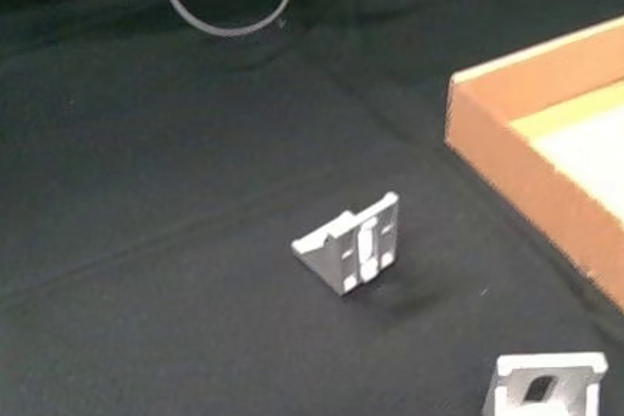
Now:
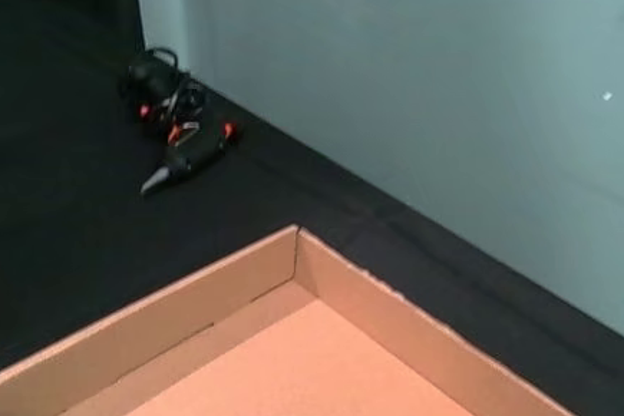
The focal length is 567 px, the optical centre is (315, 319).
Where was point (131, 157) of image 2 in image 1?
out of view
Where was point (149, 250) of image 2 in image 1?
[555, 23]
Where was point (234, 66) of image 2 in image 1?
out of view
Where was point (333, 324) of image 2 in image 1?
out of view
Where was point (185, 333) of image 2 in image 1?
[606, 79]
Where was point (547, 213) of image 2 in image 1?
out of view
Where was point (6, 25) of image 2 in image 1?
out of view
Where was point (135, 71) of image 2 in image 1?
out of view
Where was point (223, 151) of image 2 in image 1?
out of view
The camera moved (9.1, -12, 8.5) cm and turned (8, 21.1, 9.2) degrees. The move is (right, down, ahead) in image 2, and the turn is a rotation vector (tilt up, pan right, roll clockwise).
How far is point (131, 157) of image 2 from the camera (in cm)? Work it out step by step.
Same point in image 1: out of view, so can't triangulate
Depth by eye ≈ 45.4 cm
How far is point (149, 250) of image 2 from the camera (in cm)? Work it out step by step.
Same point in image 1: (555, 23)
Lens distortion: small
Corrected for the turn = (555, 23) rotated by (-8, -21.1, -9.2) degrees = (289, 119)
Shift in x = 289 - 149 = 140 px
Pixels from centre = 289 - 315 = -26 px
Depth = (focal length * move right - pixels from centre * move ahead) / shift = (567 * 9.1 - (-26) * 8.5) / 140 = (5159.7 - (-221)) / 140 = 5380.7 / 140 = 38.4 cm
